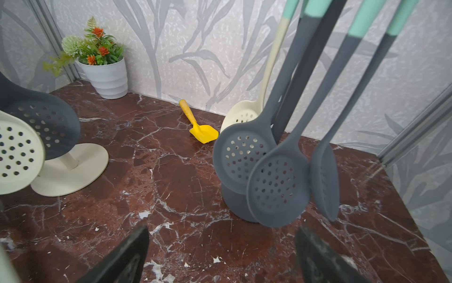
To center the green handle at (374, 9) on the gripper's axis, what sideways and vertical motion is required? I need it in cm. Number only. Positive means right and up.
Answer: [10.9, 11.6]
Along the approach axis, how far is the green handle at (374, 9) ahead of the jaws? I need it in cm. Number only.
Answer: 7.9
